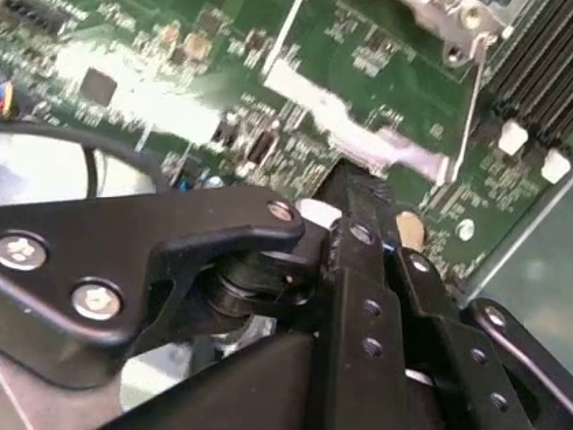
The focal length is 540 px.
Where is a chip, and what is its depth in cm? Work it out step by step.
Pixel: (99, 86)
Edges: (83, 80), (113, 95)
Size in the image = √((113 − 83)² + (95 − 80)²) = 34 px
Physical size ≈ 1.1 cm
Depth = focal length × physical size ÷ size in the image = 540 × 1.1 ÷ 34 = 17.5 cm
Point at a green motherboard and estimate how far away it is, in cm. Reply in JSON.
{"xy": [145, 51], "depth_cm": 18.5}
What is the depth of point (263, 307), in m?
0.114
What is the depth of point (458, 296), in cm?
22.7
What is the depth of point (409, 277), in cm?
12.9
